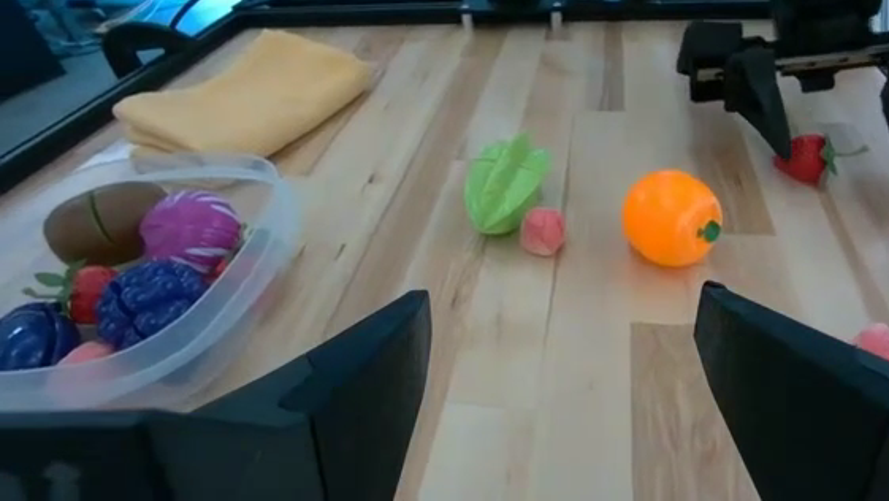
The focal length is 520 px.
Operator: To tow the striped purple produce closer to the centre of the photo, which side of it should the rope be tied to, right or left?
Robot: Right.
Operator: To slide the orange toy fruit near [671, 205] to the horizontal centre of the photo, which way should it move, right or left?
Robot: Left.
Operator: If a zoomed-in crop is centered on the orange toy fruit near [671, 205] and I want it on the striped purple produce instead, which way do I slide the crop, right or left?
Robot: Left.
